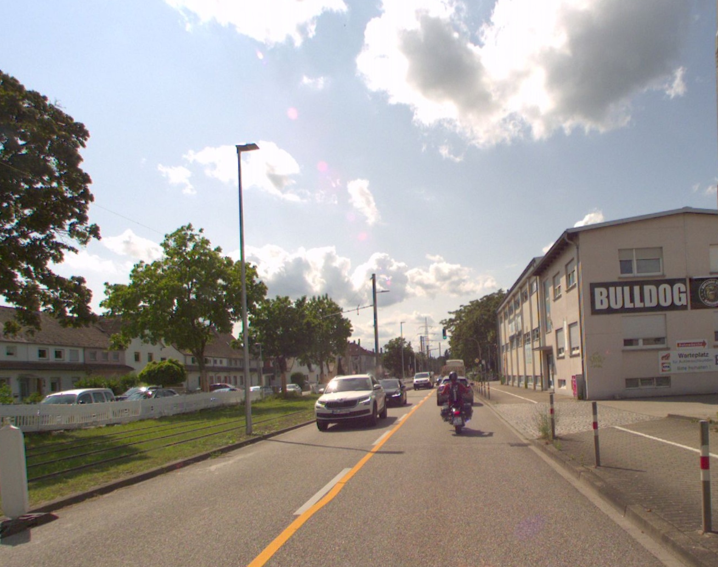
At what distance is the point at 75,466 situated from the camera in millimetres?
11888

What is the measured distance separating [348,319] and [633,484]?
203 feet

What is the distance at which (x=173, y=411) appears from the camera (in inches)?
1154

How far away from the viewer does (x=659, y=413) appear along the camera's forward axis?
14.6 meters

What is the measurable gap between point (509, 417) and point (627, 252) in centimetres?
1050

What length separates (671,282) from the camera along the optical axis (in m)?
21.9

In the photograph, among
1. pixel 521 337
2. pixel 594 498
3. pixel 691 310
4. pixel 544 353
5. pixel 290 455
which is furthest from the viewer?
pixel 521 337

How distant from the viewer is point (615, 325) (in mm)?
22060

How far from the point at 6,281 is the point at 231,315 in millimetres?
15911

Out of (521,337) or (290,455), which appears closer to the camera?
(290,455)

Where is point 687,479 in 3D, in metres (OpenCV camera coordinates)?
(4.08, 2.36, 5.80)

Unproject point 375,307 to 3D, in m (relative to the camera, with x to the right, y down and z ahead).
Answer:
(1.63, 2.02, 44.80)

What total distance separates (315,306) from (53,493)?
195ft

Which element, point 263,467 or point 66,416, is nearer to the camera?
point 263,467

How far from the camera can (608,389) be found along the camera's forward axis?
21.6 m

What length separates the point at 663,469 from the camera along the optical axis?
6556mm

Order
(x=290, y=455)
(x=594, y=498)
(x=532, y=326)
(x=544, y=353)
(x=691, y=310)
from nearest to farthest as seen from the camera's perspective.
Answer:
(x=594, y=498)
(x=290, y=455)
(x=691, y=310)
(x=544, y=353)
(x=532, y=326)

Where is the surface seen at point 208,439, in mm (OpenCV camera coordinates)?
(-4400, 4656, 16260)

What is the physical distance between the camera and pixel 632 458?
24.3 ft

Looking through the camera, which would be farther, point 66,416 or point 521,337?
point 521,337

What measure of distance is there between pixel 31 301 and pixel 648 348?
82.5 feet

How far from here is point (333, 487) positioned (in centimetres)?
733

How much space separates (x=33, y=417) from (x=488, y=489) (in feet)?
61.1
